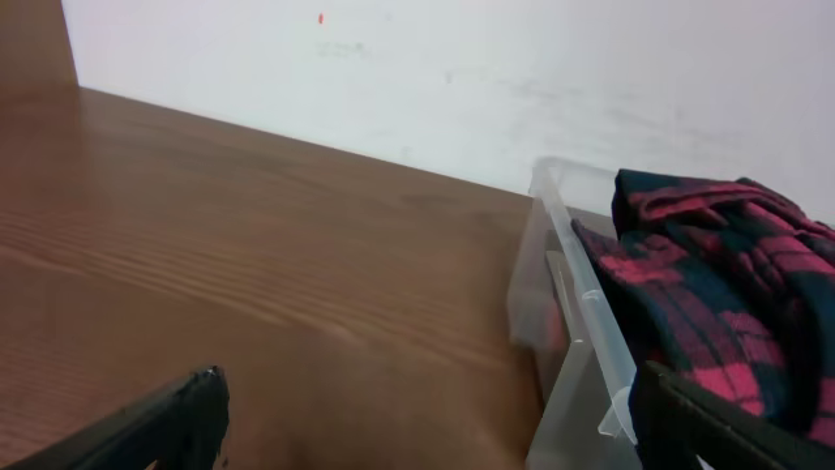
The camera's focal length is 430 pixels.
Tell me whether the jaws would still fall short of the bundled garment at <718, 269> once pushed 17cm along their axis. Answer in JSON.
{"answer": false}

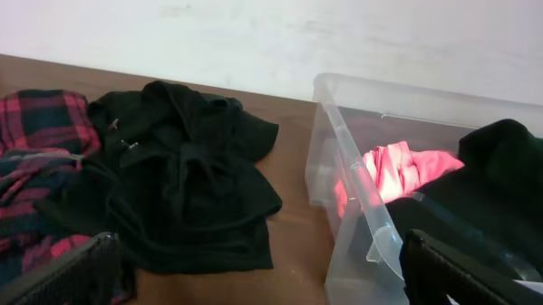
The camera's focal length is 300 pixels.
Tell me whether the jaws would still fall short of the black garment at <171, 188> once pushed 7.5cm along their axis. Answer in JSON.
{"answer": true}

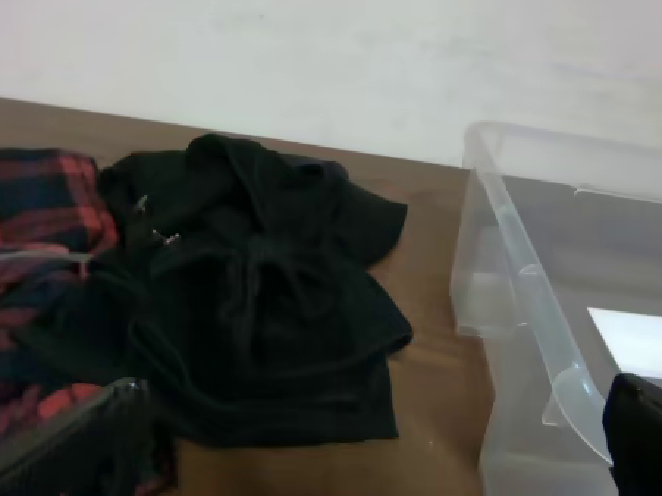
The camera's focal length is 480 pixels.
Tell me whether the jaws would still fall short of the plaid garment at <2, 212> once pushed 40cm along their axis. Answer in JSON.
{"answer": false}

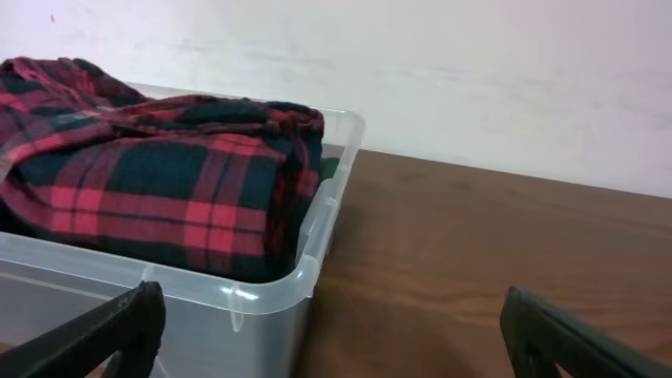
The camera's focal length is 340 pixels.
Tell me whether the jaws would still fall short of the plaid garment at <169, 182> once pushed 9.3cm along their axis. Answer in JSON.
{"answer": true}

